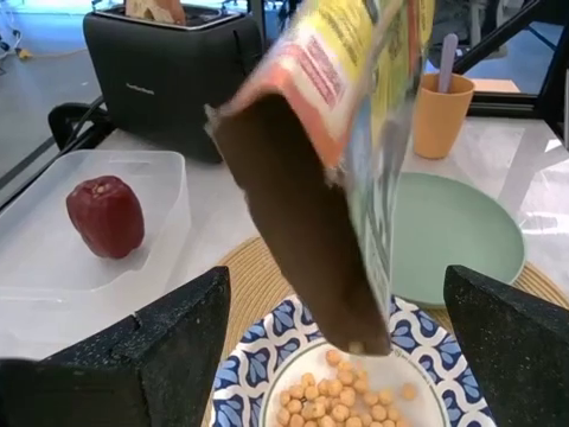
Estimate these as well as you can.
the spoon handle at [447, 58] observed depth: 51.1 cm
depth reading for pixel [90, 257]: 42.1 cm
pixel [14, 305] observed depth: 30.6 cm
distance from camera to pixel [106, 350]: 6.2 cm
